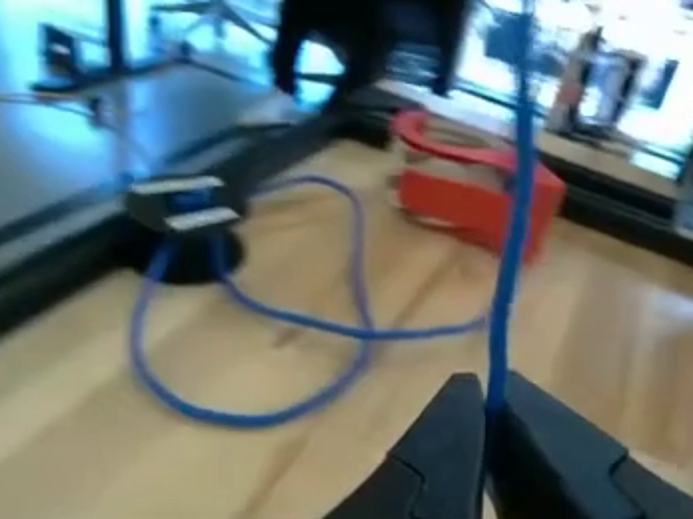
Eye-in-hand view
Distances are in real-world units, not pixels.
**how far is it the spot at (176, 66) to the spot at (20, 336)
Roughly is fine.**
329 cm

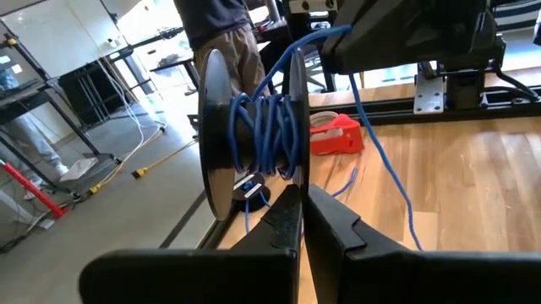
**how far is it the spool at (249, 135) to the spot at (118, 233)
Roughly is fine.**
240 cm

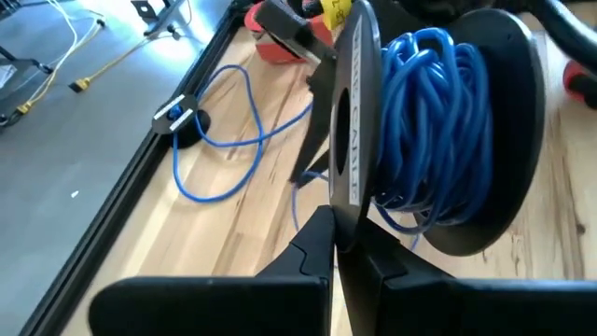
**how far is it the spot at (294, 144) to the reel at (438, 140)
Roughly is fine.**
28 cm

